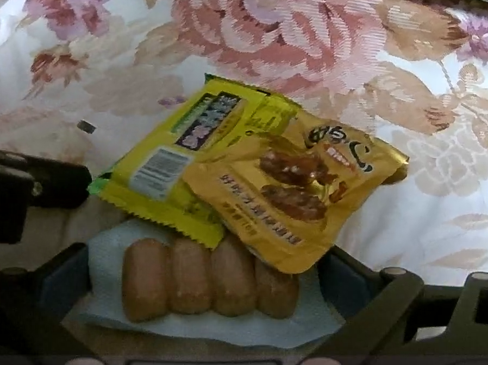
The distance between the lens and the small toast loaf at pixel (144,269) is 0.123 meters.
For the small toast loaf at pixel (144,269), the width is 0.015 meters.
The estimated depth of the crinkled gold foil snack pouch at pixel (286,190) from the camera is 0.156 meters.
